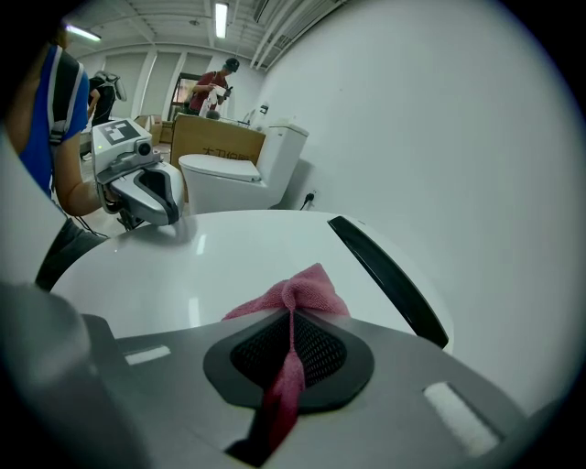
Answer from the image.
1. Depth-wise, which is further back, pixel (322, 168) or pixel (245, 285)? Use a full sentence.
Between pixel (322, 168) and pixel (245, 285), the object deeper in the scene is pixel (322, 168).
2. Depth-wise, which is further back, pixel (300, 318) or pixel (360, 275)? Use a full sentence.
Between pixel (300, 318) and pixel (360, 275), the object deeper in the scene is pixel (360, 275).
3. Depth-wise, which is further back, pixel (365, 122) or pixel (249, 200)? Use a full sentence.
Between pixel (365, 122) and pixel (249, 200), the object deeper in the scene is pixel (249, 200).
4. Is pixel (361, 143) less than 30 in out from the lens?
Yes
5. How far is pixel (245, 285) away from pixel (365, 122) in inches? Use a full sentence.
Measured point to point, pixel (245, 285) and pixel (365, 122) are 28.6 in apart.
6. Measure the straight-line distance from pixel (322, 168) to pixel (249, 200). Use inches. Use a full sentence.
The segment joining pixel (322, 168) and pixel (249, 200) has a length of 16.7 in.
